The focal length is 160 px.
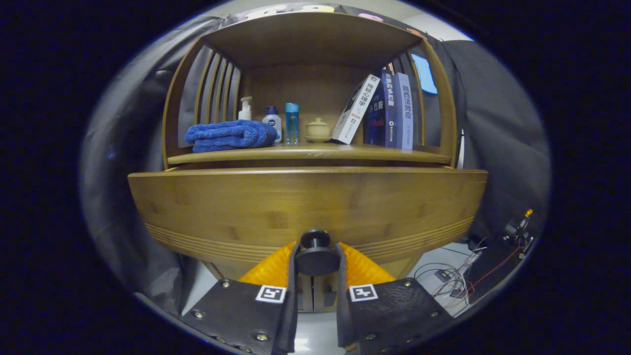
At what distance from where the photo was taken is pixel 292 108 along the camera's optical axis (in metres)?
0.429

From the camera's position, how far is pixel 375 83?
344 mm

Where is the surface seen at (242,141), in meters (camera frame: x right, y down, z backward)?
(-0.136, -0.088, -0.257)

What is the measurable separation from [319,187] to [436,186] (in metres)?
0.136

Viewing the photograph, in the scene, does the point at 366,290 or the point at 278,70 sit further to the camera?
the point at 278,70

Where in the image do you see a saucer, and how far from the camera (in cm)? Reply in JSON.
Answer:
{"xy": [319, 139], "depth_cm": 45.4}

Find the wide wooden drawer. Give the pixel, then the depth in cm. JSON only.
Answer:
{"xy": [305, 207], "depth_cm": 14.4}

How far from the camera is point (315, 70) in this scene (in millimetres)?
469

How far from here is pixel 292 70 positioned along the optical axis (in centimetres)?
46.3

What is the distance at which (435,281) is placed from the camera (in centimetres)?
50.7

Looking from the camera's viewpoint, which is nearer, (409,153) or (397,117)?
(409,153)

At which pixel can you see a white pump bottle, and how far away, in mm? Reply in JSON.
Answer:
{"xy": [245, 108], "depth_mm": 435}

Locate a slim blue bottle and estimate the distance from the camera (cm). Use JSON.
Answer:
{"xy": [292, 123], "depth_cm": 45.3}

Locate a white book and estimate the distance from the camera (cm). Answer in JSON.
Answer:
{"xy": [356, 109], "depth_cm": 36.9}

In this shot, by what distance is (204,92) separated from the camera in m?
0.265

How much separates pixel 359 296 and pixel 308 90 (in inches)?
25.02

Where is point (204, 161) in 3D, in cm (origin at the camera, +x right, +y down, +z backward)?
(-18.8, -4.2, -21.5)

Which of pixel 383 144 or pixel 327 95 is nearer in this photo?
pixel 383 144

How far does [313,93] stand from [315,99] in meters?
0.027

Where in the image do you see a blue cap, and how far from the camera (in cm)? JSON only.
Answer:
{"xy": [271, 110], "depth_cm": 45.0}

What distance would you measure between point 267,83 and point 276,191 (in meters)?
0.579

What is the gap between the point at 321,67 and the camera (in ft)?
1.523

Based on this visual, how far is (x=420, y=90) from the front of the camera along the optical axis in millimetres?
276
